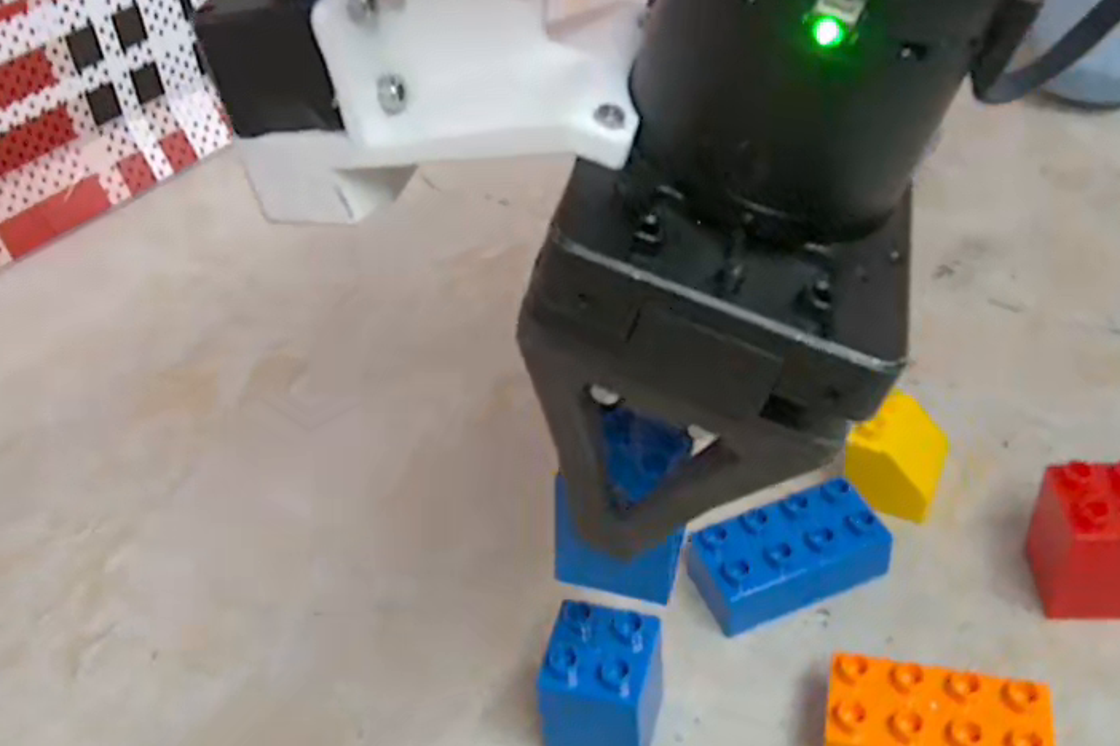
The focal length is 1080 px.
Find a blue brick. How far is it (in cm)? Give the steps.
Pixel: (795, 549)
Edge pixels: (700, 589), (878, 519)
Size in pixels = sqrt((878 - 700)**2 + (589 - 519)**2) = 191 px
Actual size ~ 6.5 cm
Distance from the camera = focal length * actual size / size in pixels = 1080 * 6.5 / 191 = 36.8 cm
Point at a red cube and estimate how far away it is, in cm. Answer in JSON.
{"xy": [1104, 523], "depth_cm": 33.6}
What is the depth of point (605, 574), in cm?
28.4
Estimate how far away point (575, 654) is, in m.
0.317
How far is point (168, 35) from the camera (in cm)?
66.1
